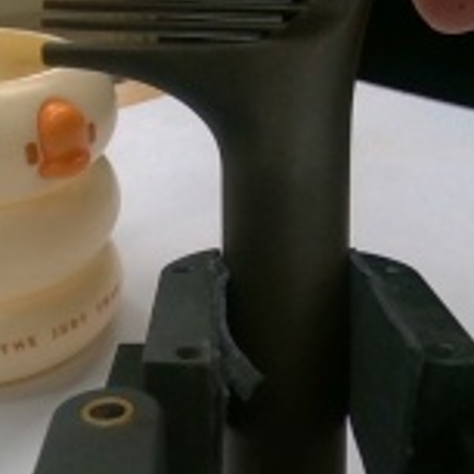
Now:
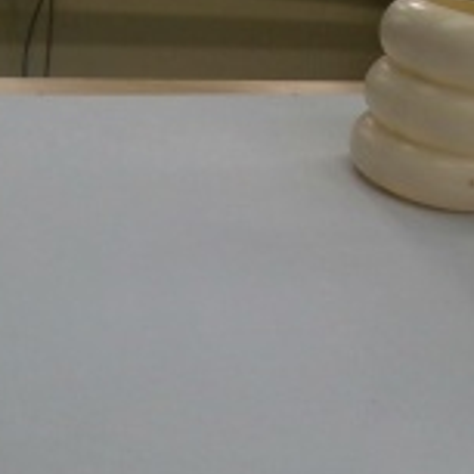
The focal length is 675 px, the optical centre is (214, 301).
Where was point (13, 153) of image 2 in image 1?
out of view
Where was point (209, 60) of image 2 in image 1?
out of view
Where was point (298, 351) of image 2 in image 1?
out of view
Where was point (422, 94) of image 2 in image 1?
out of view
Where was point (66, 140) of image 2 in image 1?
out of view
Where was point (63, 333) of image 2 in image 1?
out of view
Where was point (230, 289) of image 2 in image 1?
out of view
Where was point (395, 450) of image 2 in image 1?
out of view
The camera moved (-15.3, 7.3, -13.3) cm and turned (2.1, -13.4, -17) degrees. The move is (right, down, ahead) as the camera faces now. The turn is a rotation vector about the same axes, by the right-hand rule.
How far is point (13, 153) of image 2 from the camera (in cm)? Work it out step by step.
In image 1: out of view, so can't triangulate
Depth ≈ 34.7 cm
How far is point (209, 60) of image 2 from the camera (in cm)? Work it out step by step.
In image 1: out of view, so can't triangulate
Depth ≈ 168.9 cm
